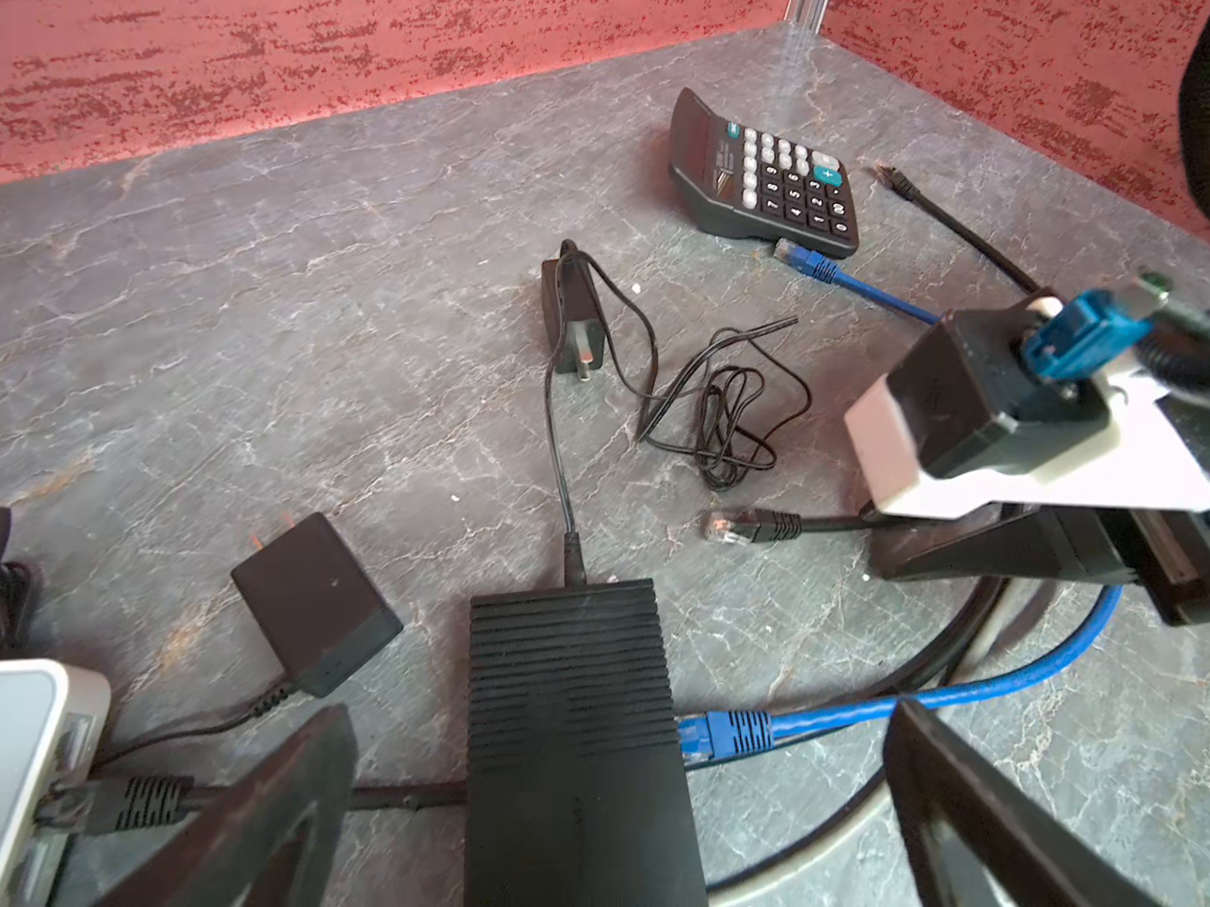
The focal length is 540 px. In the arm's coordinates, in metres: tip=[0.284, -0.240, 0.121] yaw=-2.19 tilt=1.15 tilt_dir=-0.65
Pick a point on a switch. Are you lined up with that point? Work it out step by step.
Switch: at (570, 697)
Where the gripper would land if lowered straight down: (589, 802)
Error right in the image: about -0.007 m
Error up in the image: about 0.027 m
Image right, in the arm's axes = (cos(yaw), sin(yaw)) = (cos(-2.19), sin(-2.19)) = (-0.580, -0.814)
Image up, in the arm's axes = (-sin(yaw), cos(yaw)) = (0.814, -0.580)
Move = error right * image right + error up * image up = -0.007 * (-0.580, -0.814) + 0.027 * (0.814, -0.580) = (0.026, -0.010) m
Target = tip + move = (0.284, -0.240) + (0.026, -0.010) = (0.310, -0.250) m
Distance to move = sqrt(0.026^2 + (-0.010)^2) = 0.028 m
Lined up (within 0.02 m)? 0.028 >= 0.02, so no
